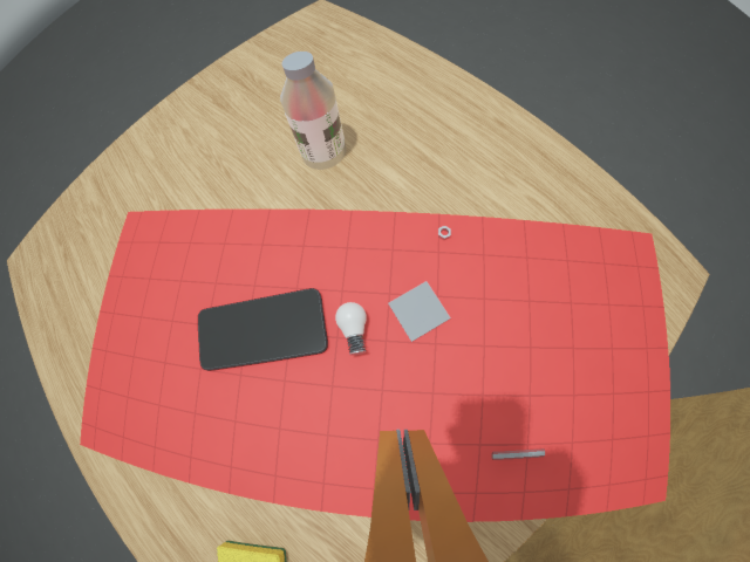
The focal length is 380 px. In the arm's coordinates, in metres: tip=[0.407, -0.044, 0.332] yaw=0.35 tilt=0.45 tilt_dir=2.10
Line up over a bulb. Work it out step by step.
Bulb: pixel (352, 326)
Spot straight below the gripper: (401, 418)
Error right in the image ≈ -0.044 m
Error up in the image ≈ 0.085 m
Image right, in the arm's axes = (cos(yaw), sin(yaw)) = (cos(0.35), sin(0.35)) = (0.939, 0.343)
Image up, in the arm's axes = (-sin(yaw), cos(yaw)) = (-0.343, 0.939)
Move = error right × image right + error up × image up = -0.044 × (0.939, 0.343) + 0.085 × (-0.343, 0.939) = (-0.070, 0.065) m
Goal = tip + move = (0.407, -0.044) + (-0.070, 0.065) = (0.337, 0.021) m
Distance to move = √((-0.070)² + 0.065²) = 0.096 m
Lined up already (within 0.02 m)? 0.096 ≥ 0.02, so no
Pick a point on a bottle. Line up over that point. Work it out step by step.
Bottle: pixel (312, 112)
Spot straight below the gripper: (401, 418)
Error right in the image ≈ -0.080 m
Error up in the image ≈ 0.283 m
Image right, in the arm's axes = (cos(yaw), sin(yaw)) = (cos(0.35), sin(0.35)) = (0.939, 0.343)
Image up, in the arm's axes = (-sin(yaw), cos(yaw)) = (-0.343, 0.939)
Move = error right × image right + error up × image up = -0.080 × (0.939, 0.343) + 0.283 × (-0.343, 0.939) = (-0.172, 0.238) m
Goal = tip + move = (0.407, -0.044) + (-0.172, 0.238) = (0.235, 0.194) m
Distance to move = √((-0.172)² + 0.238²) = 0.294 m
Lined up already (within 0.02 m)? 0.294 ≥ 0.02, so no
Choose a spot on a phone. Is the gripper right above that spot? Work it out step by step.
Phone: pixel (261, 330)
Spot straight below the gripper: (401, 418)
Error right in the image ≈ -0.139 m
Error up in the image ≈ 0.085 m
Image right, in the arm's axes = (cos(yaw), sin(yaw)) = (cos(0.35), sin(0.35)) = (0.939, 0.343)
Image up, in the arm's axes = (-sin(yaw), cos(yaw)) = (-0.343, 0.939)
Move = error right × image right + error up × image up = -0.139 × (0.939, 0.343) + 0.085 × (-0.343, 0.939) = (-0.160, 0.032) m
Goal = tip + move = (0.407, -0.044) + (-0.160, 0.032) = (0.247, -0.012) m
Distance to move = √((-0.160)² + 0.032²) = 0.163 m
Lined up (within 0.02 m)? 0.163 ≥ 0.02, so no
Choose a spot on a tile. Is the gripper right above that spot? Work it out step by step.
Tile: pixel (418, 310)
Spot straight below the gripper: (401, 418)
Error right in the image ≈ 0.019 m
Error up in the image ≈ 0.104 m
Image right, in the arm's axes = (cos(yaw), sin(yaw)) = (cos(0.35), sin(0.35)) = (0.939, 0.343)
Image up, in the arm's axes = (-sin(yaw), cos(yaw)) = (-0.343, 0.939)
Move = error right × image right + error up × image up = 0.019 × (0.939, 0.343) + 0.104 × (-0.343, 0.939) = (-0.018, 0.104) m
Goal = tip + move = (0.407, -0.044) + (-0.018, 0.104) = (0.389, 0.060) m
Distance to move = √((-0.018)² + 0.104²) = 0.106 m
Lined up (within 0.02 m)? 0.106 ≥ 0.02, so no
